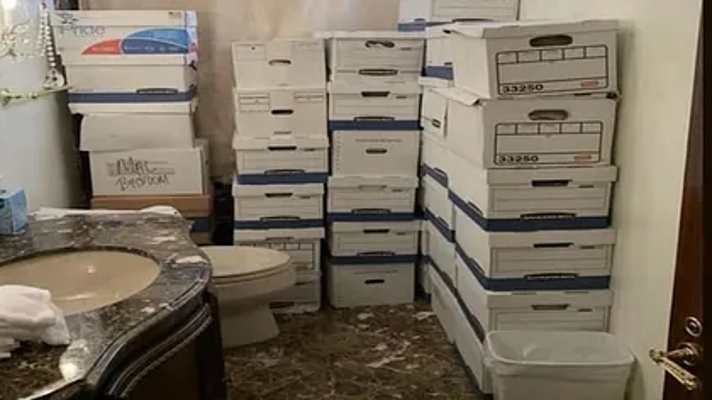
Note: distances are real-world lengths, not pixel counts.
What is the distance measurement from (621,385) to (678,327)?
100 centimetres

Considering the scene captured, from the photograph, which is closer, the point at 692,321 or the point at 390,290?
the point at 692,321

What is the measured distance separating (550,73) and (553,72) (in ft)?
0.04

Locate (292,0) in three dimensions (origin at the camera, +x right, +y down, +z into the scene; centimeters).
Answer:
(-33, -105, 345)

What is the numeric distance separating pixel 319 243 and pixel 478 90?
1257mm

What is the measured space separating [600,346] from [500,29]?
1.09 m

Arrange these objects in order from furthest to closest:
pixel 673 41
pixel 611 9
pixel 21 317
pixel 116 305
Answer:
pixel 611 9 → pixel 673 41 → pixel 116 305 → pixel 21 317

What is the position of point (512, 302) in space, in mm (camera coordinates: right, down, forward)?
(534, 348, 2390)

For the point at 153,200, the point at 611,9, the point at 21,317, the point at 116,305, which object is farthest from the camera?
the point at 153,200

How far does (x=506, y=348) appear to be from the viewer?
2.35 meters

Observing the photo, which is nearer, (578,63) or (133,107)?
(578,63)

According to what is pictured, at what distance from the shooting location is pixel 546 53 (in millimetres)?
2196

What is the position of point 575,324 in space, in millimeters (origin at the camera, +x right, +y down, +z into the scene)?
(747, 422, 2403)

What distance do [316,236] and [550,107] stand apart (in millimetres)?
1360

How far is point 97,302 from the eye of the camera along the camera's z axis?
1.70 m

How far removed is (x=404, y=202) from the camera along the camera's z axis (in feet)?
10.6

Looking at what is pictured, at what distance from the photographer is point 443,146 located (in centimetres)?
284

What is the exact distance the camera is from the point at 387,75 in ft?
10.2

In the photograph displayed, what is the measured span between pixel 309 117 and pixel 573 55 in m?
1.31

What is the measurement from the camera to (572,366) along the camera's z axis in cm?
219

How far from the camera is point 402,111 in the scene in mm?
3141

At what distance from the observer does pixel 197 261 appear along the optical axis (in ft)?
5.40
